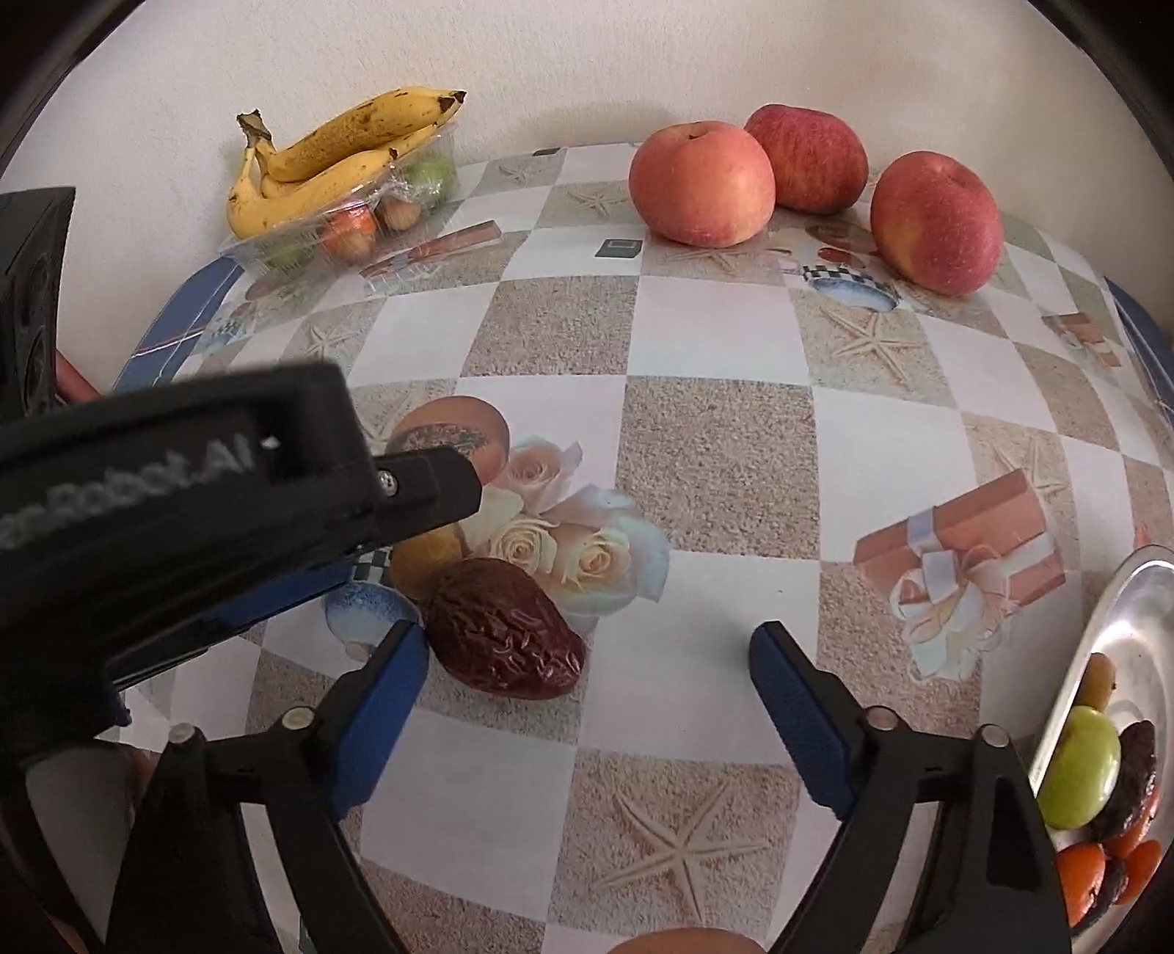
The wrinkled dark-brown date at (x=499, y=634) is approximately 0.04 metres in width.
